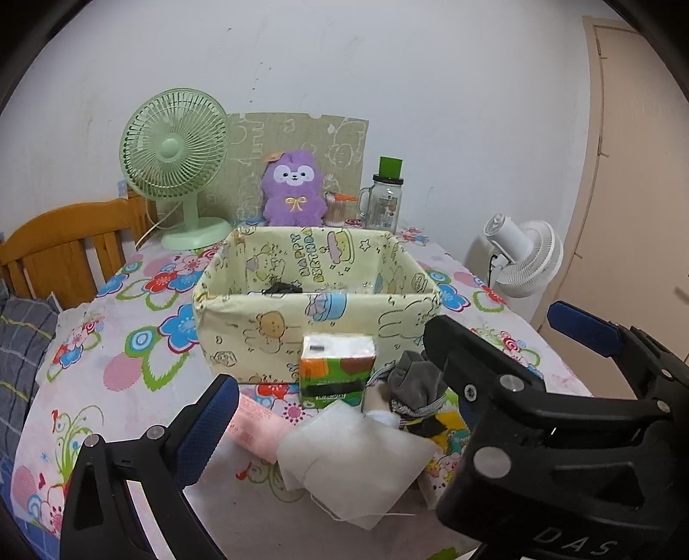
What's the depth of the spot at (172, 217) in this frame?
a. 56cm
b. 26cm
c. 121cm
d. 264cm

a. 56cm

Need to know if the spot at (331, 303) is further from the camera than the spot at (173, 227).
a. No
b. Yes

a. No

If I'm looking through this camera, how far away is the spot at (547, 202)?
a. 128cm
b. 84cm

b. 84cm

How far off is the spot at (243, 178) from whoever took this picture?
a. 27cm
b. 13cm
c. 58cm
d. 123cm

c. 58cm

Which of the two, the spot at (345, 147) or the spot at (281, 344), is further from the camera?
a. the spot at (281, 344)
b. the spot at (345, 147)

b. the spot at (345, 147)

